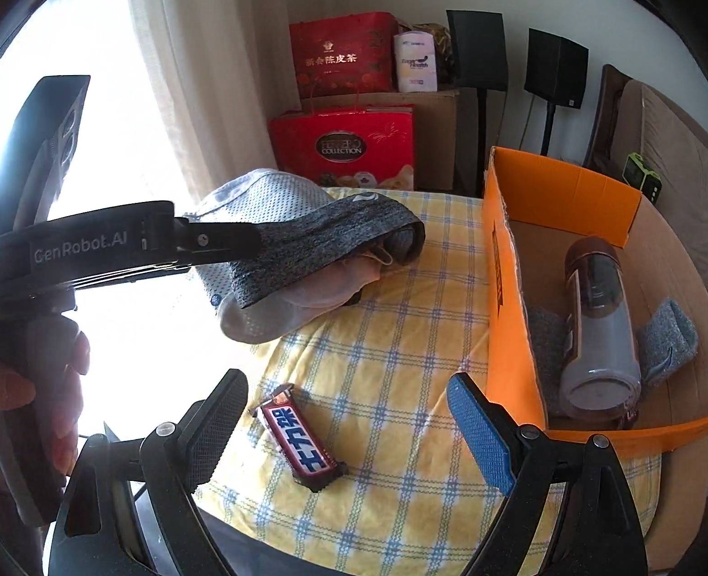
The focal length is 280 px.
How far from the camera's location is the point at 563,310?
0.216 m

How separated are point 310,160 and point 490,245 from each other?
501mm

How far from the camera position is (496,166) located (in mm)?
268

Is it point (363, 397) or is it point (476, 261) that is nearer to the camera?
point (363, 397)

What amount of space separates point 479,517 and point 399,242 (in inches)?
9.29

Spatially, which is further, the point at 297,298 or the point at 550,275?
the point at 550,275

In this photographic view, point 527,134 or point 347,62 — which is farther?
point 527,134

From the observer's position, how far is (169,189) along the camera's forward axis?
37.3 cm

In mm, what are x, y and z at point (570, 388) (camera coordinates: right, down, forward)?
(140, 63, 131)

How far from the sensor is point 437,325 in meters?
0.229

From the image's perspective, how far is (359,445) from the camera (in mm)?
170

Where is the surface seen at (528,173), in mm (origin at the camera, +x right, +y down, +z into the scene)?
(202, -133, 259)

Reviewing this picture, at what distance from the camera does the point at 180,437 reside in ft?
0.204

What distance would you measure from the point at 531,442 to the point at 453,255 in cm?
24.1

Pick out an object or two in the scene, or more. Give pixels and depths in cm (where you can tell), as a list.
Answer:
- orange cardboard box (509,285): 15.3 cm
- chocolate bar (298,442): 15.8 cm
- bottle (598,330)
- sofa (664,134)

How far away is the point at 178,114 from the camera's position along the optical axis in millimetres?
282

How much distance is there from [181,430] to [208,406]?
1.4 cm

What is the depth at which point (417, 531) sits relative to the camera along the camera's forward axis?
0.123 meters
